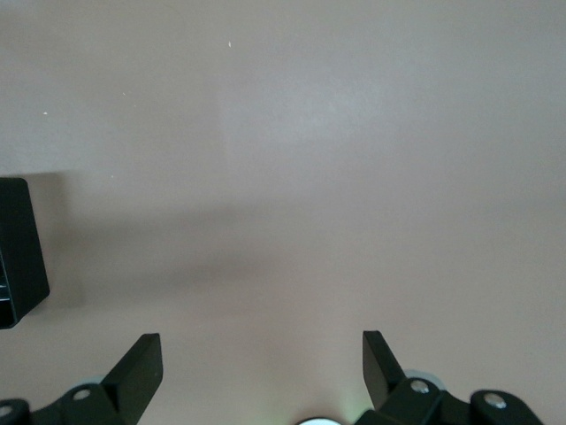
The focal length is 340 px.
(1) Please give distance of point [368, 290] from point [338, 342]. In centimetres, please. Roughly is fine. Don't use digits.
Solution: Twelve centimetres
(2) Say the depth of point [386, 160]. In centimetres, please. Roughly is fine. Don't use digits.
Solution: Sixty-two centimetres
(3) Which is at a greater distance from the camera, point [338, 342] or point [15, 200]?
Solution: Point [338, 342]
(4) I need the actual distance from point [15, 200] to point [432, 150], not the on-screen one. In centimetres, please. Roughly is fine. Don't use digits.
Solution: Seventy-two centimetres
(5) the depth at point [368, 290] in centimetres? Roughly is fine. Don't use digits.
Solution: Sixty-seven centimetres
(6) Could you work out the distance between point [47, 256] and point [386, 160] in centimetres? Roughly is fine. Don't use digits.
Solution: Sixty-five centimetres
